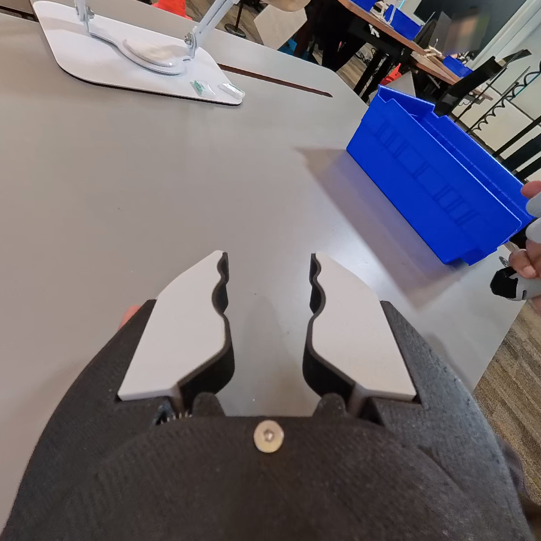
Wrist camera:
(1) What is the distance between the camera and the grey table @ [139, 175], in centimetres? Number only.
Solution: 22.8
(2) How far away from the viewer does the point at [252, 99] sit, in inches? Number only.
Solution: 16.0
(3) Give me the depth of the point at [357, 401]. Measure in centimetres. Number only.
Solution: 6.4
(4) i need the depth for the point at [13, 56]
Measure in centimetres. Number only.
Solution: 24.1
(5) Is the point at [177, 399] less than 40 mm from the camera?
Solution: Nope.
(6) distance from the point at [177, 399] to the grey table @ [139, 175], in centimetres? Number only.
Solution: 22.7
